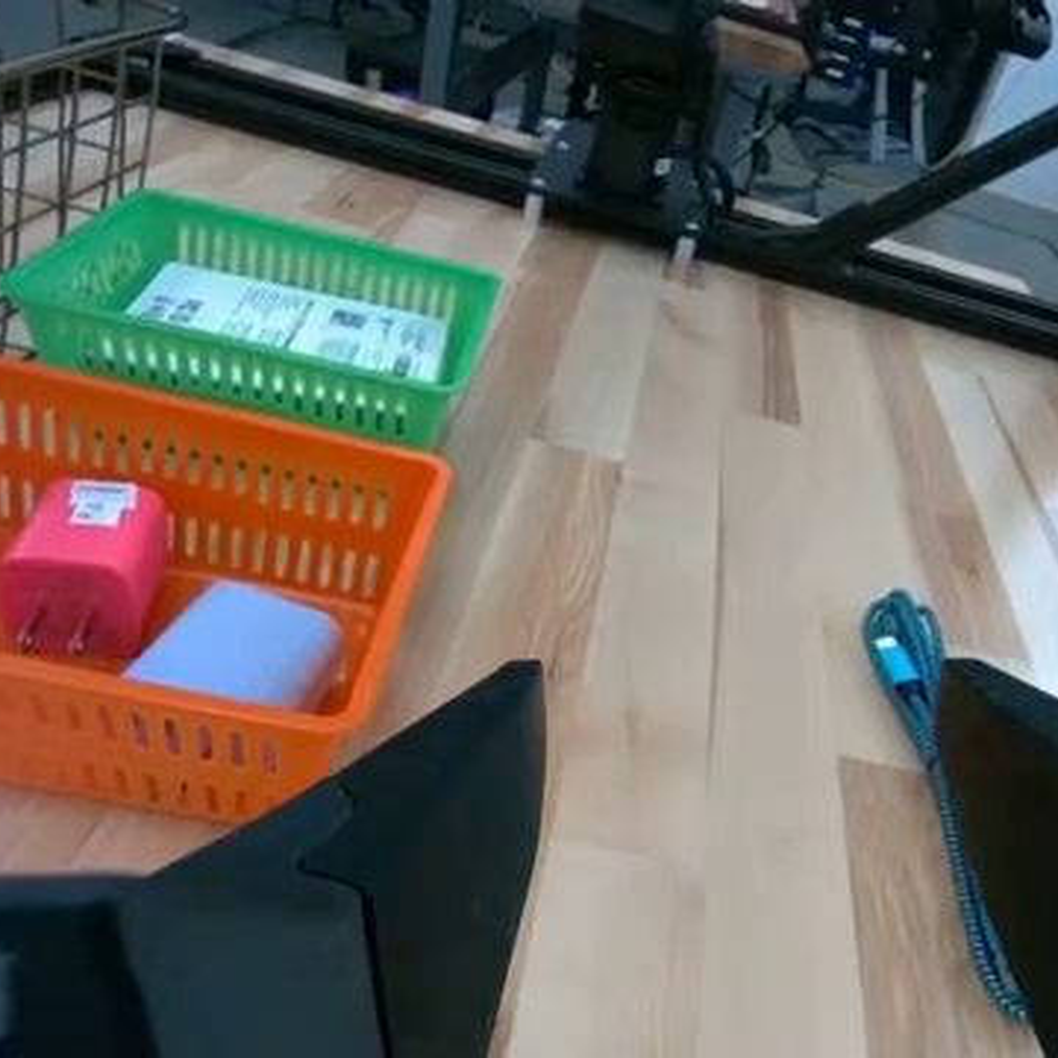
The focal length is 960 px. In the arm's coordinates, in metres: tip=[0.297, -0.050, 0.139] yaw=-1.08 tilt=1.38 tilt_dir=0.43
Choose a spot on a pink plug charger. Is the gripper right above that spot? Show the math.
Pink plug charger: at (80, 568)
Spot straight below the gripper: below the image
Error right in the image: about -0.138 m
Error up in the image: about 0.123 m
Image right, in the arm's axes = (cos(yaw), sin(yaw)) = (cos(-1.08), sin(-1.08)) = (0.471, -0.882)
Image up, in the arm's axes = (-sin(yaw), cos(yaw)) = (0.882, 0.471)
Move = error right * image right + error up * image up = -0.138 * (0.471, -0.882) + 0.123 * (0.882, 0.471) = (0.043, 0.180) m
New position = tip + move = (0.297, -0.050) + (0.043, 0.180) = (0.340, 0.130) m
Distance to move = sqrt(0.043^2 + 0.180^2) = 0.185 m
Lined up (within 0.02 m)? 0.185 >= 0.02, so no
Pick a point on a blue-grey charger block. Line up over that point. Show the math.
Blue-grey charger block: at (251, 648)
Spot straight below the gripper: below the image
Error right in the image: about -0.090 m
Error up in the image: about 0.111 m
Image right, in the arm's axes = (cos(yaw), sin(yaw)) = (cos(-1.08), sin(-1.08)) = (0.471, -0.882)
Image up, in the arm's axes = (-sin(yaw), cos(yaw)) = (0.882, 0.471)
Move = error right * image right + error up * image up = -0.090 * (0.471, -0.882) + 0.111 * (0.882, 0.471) = (0.056, 0.132) m
New position = tip + move = (0.297, -0.050) + (0.056, 0.132) = (0.353, 0.082) m
Distance to move = sqrt(0.056^2 + 0.132^2) = 0.143 m
Lined up before moving (within 0.02 m)? 0.143 >= 0.02, so no
